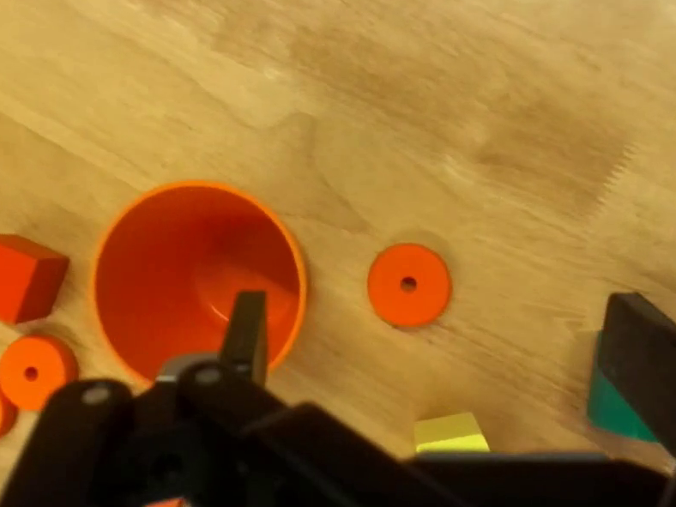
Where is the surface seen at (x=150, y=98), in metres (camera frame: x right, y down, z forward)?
(-0.092, -0.076, 0.302)

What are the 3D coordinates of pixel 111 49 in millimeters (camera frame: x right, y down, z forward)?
(-111, -100, 304)

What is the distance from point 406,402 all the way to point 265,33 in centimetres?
18.6

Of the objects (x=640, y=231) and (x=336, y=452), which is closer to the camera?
(x=336, y=452)

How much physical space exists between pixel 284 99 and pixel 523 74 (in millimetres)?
110

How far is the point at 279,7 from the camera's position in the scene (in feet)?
0.969

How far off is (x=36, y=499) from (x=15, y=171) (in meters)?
0.267

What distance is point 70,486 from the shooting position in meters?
0.086

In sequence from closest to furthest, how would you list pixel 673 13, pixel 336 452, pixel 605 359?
1. pixel 336 452
2. pixel 605 359
3. pixel 673 13

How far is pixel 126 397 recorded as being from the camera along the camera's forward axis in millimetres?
108

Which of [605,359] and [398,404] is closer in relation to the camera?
[605,359]

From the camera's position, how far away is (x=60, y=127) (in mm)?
307

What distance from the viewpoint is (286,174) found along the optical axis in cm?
29.7

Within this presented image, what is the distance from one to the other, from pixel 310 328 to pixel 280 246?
1.64 inches

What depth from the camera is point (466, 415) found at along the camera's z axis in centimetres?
28.7

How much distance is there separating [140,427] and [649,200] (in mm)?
251

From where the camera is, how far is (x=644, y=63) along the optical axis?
0.281m

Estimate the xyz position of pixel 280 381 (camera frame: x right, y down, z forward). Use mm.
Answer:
(-28, 61, 300)

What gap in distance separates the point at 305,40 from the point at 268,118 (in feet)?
0.133

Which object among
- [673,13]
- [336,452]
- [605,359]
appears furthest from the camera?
[673,13]

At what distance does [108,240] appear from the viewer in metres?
0.220

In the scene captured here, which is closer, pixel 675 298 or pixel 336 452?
pixel 336 452

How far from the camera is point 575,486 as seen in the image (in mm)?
92
